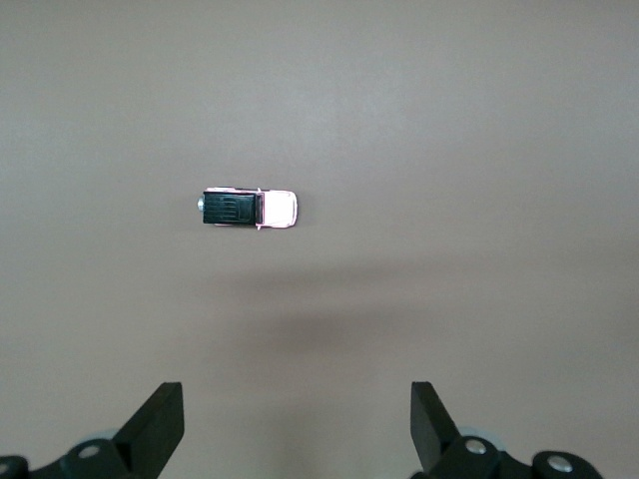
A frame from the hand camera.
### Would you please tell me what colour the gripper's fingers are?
The gripper's fingers are black.

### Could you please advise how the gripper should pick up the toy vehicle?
Please grasp it gently across its two long sides, as its wheels may let it roll.

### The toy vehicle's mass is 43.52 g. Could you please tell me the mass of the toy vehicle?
The toy vehicle's mass is 43.52 g.

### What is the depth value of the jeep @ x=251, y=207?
50.8 centimeters

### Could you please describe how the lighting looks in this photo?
Soft and fairly dim

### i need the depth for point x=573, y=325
57.5 centimeters

